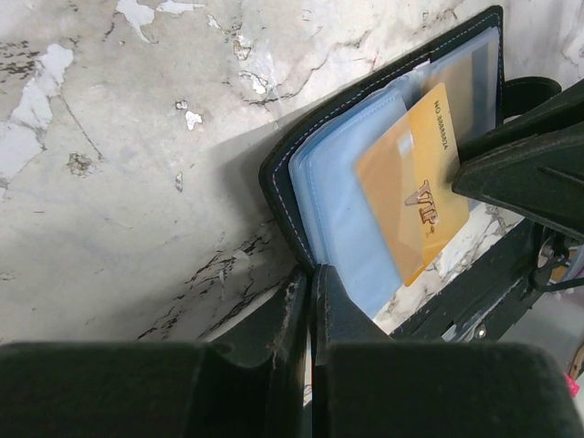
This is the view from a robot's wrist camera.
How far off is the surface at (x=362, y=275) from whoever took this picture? 16.3 centimeters
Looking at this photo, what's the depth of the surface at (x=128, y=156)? 10.8 centimeters
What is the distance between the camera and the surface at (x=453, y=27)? 16.6 centimeters
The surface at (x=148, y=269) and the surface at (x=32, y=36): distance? 6.4 centimeters
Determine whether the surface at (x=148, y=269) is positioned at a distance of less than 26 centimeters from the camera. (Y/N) Y
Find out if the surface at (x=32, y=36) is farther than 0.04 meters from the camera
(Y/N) Y
